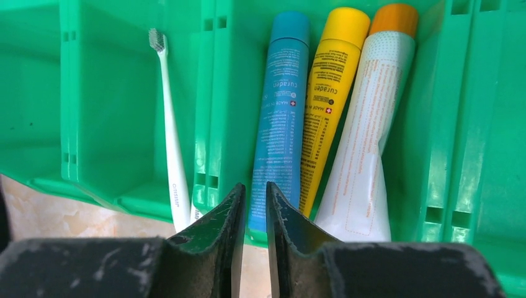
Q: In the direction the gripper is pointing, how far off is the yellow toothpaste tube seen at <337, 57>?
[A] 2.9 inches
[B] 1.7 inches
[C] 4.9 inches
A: A
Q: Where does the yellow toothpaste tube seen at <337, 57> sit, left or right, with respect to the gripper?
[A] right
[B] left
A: A
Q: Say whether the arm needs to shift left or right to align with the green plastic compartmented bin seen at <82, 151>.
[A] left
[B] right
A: A
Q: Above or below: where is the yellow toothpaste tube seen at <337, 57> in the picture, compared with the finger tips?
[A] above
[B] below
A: A
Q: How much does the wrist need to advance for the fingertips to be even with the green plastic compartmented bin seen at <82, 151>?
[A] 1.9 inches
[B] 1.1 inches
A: A
